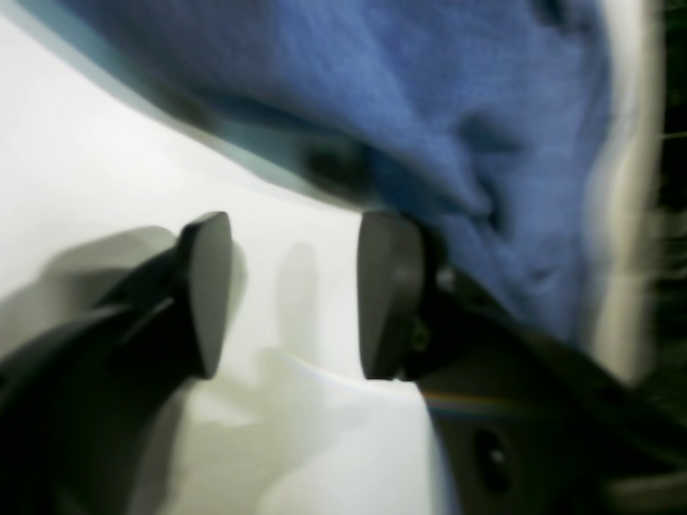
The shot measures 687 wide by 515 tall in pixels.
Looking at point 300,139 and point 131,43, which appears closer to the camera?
point 131,43

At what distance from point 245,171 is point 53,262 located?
0.073 meters

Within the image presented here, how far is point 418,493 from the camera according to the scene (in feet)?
0.896

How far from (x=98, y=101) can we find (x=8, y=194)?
0.037 m

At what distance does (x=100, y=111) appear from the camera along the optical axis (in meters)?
0.110

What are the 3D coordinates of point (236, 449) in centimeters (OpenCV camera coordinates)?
(-4.5, 8.0, 15.7)

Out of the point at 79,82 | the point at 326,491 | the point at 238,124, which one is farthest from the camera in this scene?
the point at 326,491

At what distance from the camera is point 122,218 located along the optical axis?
118 millimetres

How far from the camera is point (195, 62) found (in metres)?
0.111

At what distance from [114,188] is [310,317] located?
0.101 m

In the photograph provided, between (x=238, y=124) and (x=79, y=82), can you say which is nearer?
(x=79, y=82)

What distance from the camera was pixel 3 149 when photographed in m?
0.094

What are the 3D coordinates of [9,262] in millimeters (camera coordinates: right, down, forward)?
(-90, 1, 97)

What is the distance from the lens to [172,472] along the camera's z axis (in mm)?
137

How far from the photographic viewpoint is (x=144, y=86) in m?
0.119

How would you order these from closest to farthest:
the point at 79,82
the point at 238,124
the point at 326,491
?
the point at 79,82, the point at 238,124, the point at 326,491

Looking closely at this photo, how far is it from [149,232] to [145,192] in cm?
1.3

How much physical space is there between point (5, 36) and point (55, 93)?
0.053 ft

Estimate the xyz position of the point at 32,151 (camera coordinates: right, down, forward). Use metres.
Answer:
(-0.085, -0.029, 0.099)

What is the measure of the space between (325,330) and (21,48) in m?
0.152

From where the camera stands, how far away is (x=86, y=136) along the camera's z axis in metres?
0.108

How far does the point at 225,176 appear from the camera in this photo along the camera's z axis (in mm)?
143

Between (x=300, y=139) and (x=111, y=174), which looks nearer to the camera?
(x=111, y=174)
